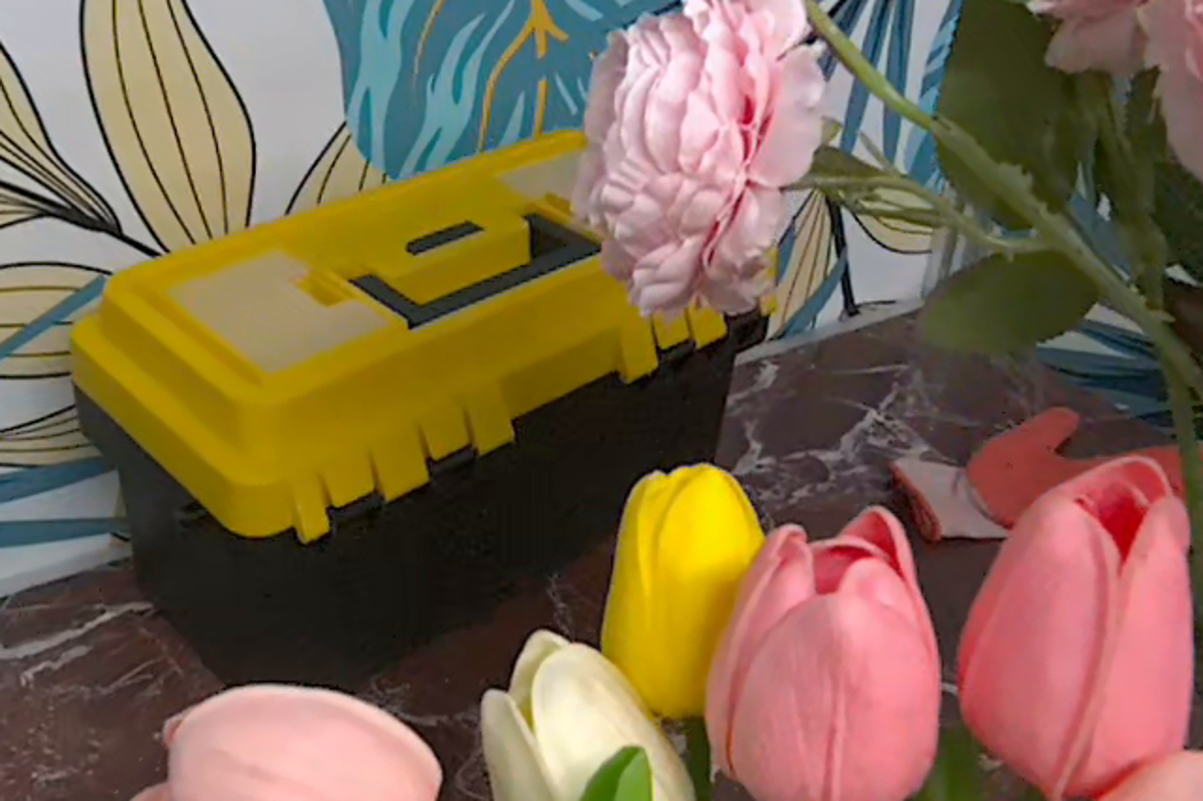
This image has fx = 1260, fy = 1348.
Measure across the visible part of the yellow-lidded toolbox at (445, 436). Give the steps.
Real size ≈ 21.1 cm
Edge pixels: (358, 196), (502, 594)
Apparent size = √((502 − 358)² + (594 − 196)²) = 423 px
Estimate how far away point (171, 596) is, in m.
0.657
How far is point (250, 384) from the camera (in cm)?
53.5
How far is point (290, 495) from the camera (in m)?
0.524
